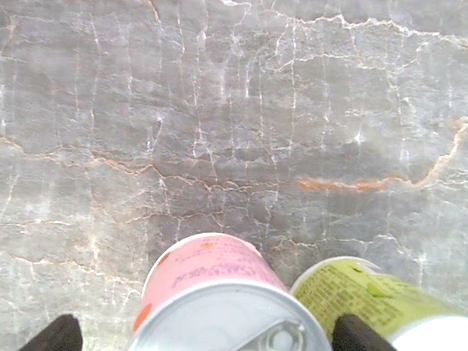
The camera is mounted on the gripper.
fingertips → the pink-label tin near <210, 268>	0.02 metres
